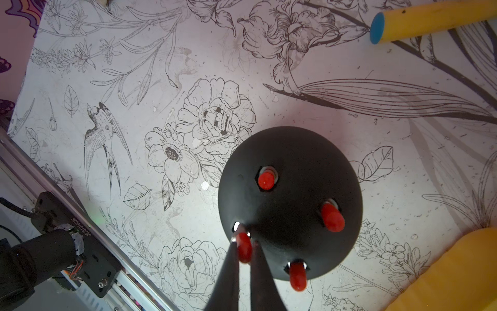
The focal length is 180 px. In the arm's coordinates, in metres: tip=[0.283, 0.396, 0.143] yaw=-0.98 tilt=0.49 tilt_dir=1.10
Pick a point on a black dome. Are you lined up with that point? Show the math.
Black dome: pixel (293, 150)
Where the gripper would land: (250, 238)
Offset right in the image ≈ 0.025 m
Offset up in the image ≈ 0.050 m
Image right, in the arm's axes = (cos(yaw), sin(yaw)) = (cos(-0.98), sin(-0.98)) = (0.557, -0.830)
Image up, in the arm's axes = (-sin(yaw), cos(yaw)) = (0.830, 0.557)
Move = offset right * image right + offset up * image up = 0.025 * (0.557, -0.830) + 0.050 * (0.830, 0.557) = (0.055, 0.007) m
New position = tip + move = (0.283, 0.396) + (0.055, 0.007) = (0.338, 0.403) m
Distance to move = sqrt(0.055^2 + 0.007^2) = 0.055 m
Lined up (within 0.02 m)? 0.055 >= 0.02, so no
